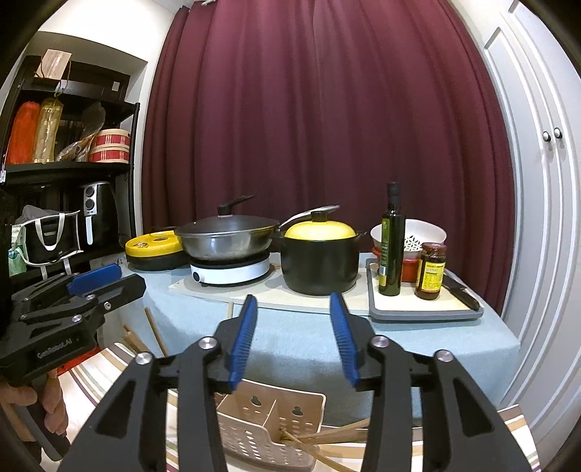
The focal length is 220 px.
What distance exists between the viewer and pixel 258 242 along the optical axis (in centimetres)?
60.0

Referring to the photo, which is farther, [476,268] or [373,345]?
[476,268]

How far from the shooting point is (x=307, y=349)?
1.342 feet

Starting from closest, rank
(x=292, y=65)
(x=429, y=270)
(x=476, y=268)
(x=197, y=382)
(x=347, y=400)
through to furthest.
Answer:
(x=197, y=382) → (x=347, y=400) → (x=429, y=270) → (x=476, y=268) → (x=292, y=65)

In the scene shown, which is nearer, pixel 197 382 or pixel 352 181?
pixel 197 382

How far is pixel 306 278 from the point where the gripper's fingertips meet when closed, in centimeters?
42.5

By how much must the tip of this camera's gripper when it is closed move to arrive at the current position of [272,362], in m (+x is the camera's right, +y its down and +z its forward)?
(-0.045, 0.209, 0.288)

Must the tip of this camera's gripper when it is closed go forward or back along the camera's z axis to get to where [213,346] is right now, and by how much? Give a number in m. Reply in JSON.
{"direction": "back", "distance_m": 0.051}

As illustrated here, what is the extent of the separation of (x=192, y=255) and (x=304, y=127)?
680 mm

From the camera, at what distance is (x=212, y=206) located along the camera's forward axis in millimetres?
992

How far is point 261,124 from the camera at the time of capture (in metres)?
0.870

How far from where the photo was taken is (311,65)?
73.0 centimetres

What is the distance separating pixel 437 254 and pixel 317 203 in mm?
574

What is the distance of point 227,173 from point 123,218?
59.6 cm

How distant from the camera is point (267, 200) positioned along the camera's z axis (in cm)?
95.6

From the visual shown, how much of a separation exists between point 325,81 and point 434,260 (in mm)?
793

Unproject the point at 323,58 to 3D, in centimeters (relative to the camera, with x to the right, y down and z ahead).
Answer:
(12.8, -79.7, 69.6)

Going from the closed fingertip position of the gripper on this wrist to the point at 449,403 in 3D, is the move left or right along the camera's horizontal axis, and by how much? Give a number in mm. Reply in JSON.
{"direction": "right", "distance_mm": 51}

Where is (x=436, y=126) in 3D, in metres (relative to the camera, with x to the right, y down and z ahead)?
(0.559, -0.464, 0.646)

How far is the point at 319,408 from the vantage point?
0.211 m

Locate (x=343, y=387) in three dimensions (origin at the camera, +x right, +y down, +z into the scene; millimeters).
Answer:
(99, 283, 370)

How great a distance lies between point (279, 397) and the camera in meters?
0.230

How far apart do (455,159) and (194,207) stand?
1.223 metres

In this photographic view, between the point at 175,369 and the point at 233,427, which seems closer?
the point at 175,369

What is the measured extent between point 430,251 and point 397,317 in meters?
0.164

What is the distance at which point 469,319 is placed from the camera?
1.215 ft

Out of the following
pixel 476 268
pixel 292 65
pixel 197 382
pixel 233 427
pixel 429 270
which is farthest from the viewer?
pixel 292 65
